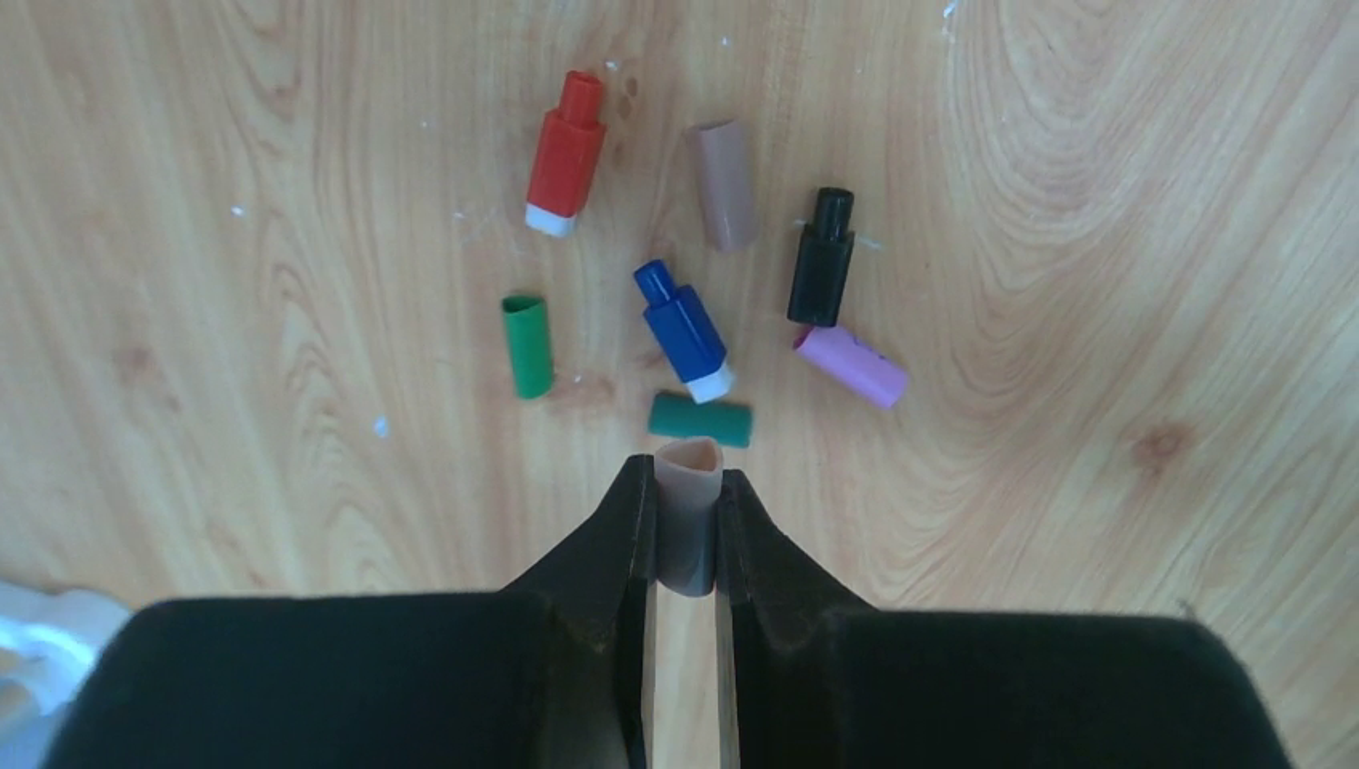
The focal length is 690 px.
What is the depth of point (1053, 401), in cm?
18.5
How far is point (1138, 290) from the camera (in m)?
0.166
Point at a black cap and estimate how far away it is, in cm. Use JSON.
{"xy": [827, 239], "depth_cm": 16.6}
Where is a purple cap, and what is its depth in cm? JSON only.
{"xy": [832, 348], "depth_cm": 18.1}
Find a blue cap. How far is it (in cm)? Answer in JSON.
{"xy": [677, 316], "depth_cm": 18.6}
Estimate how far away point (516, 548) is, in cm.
26.7
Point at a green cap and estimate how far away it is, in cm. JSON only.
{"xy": [681, 420], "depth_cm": 20.7}
